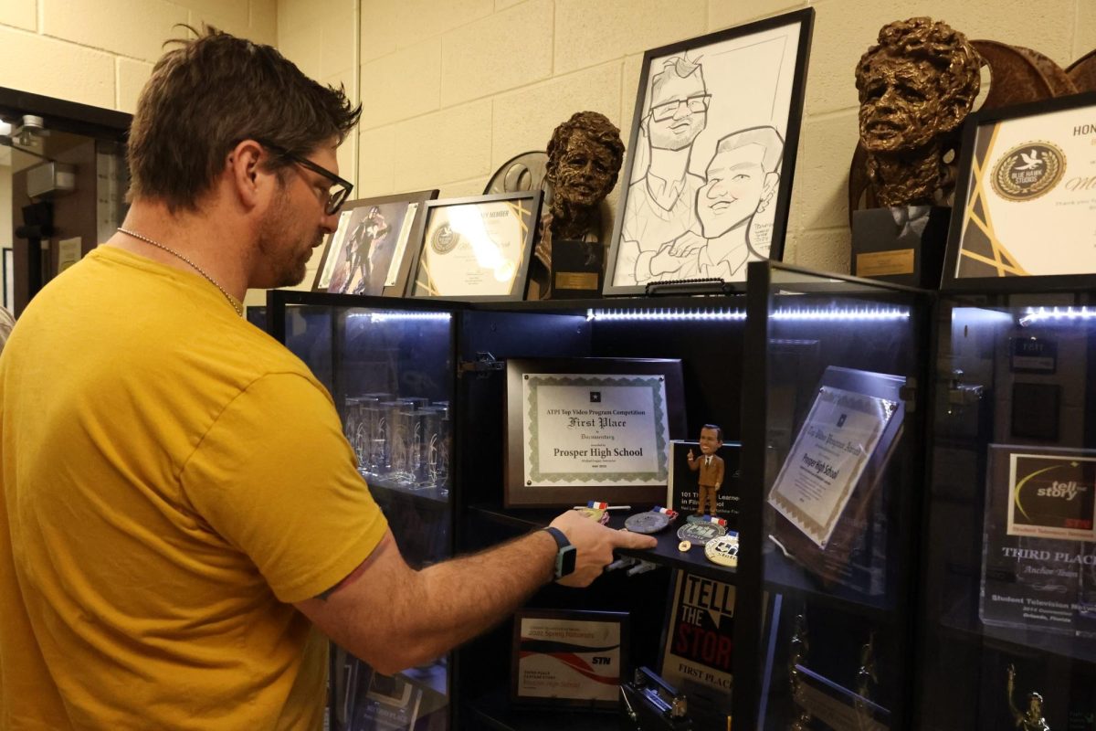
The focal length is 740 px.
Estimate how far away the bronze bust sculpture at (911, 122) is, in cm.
112.9
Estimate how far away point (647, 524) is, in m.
1.376
